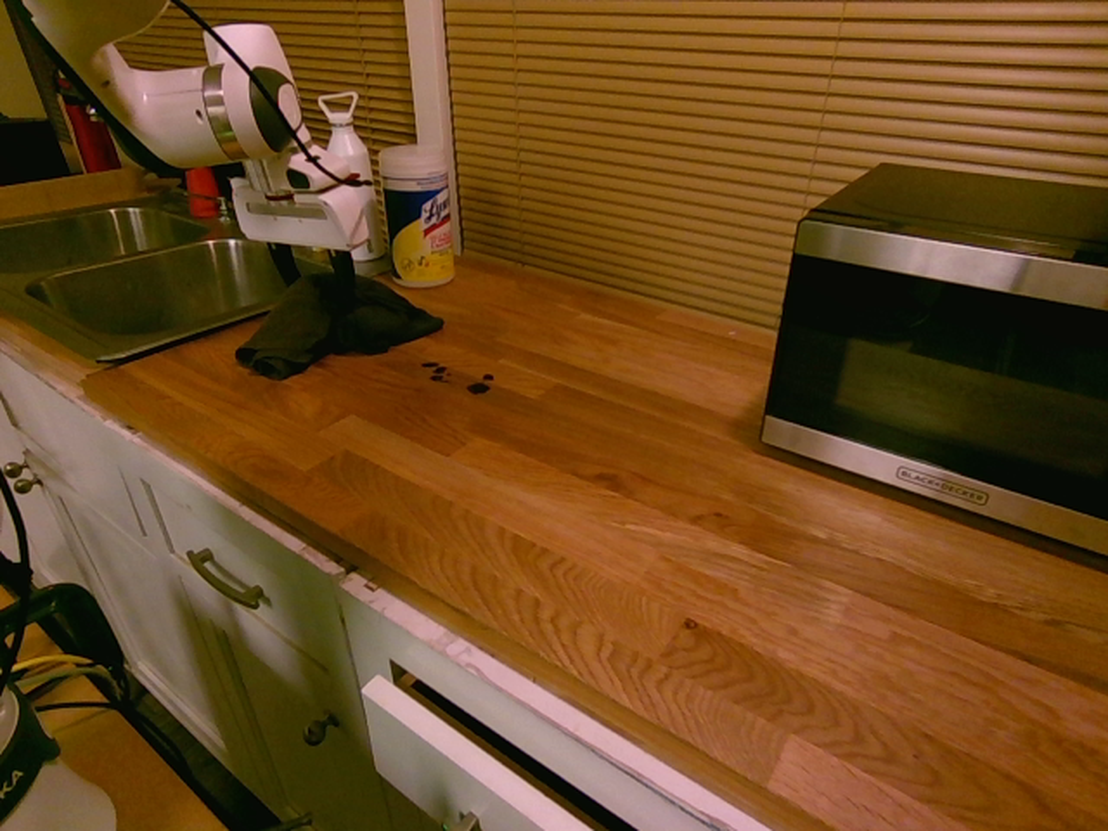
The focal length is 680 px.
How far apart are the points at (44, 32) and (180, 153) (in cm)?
17.1
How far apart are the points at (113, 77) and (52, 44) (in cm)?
6.6
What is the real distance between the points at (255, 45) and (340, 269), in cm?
26.1
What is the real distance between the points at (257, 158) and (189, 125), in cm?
6.9
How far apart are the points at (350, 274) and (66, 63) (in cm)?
37.5
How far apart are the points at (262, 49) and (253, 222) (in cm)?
23.1
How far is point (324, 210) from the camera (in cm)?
83.1
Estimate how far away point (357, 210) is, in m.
0.843
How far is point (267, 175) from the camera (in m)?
0.812
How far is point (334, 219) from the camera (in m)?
0.824
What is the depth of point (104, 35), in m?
0.535
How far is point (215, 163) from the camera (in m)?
0.735
